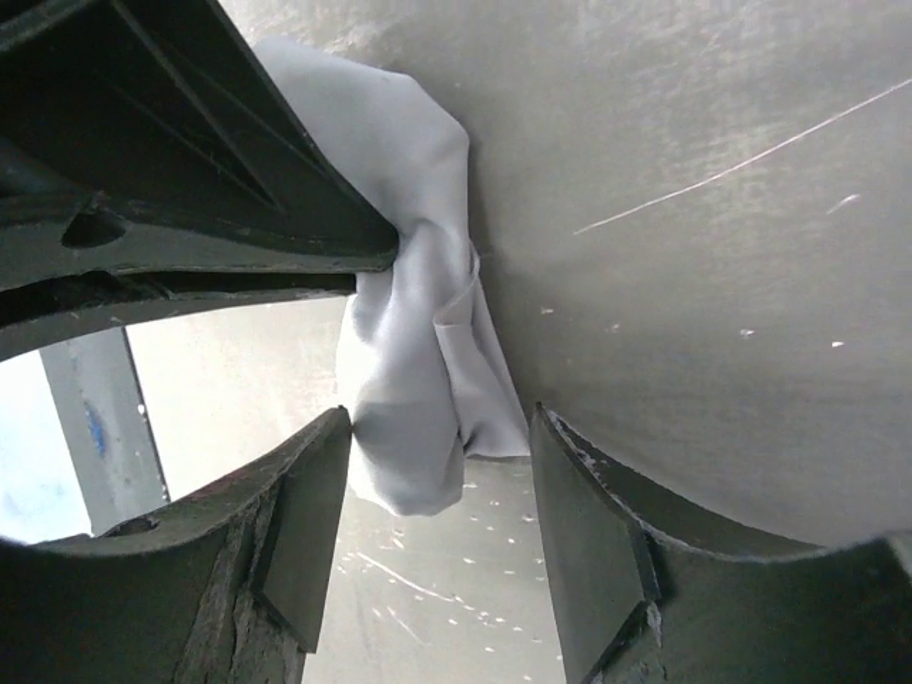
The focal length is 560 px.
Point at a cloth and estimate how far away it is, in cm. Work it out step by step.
Position in the image: (425, 385)
Edges: (355, 64), (451, 503)
Size in the image = √((451 − 355)² + (503 − 64)²) = 449 px
Actual size ≈ 12.0 cm
Depth = focal length × actual size ÷ size in the image = 560 × 12.0 ÷ 449 = 15.0 cm
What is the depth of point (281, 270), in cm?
12.3
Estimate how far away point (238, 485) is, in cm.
9.2
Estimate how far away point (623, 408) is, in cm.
14.1
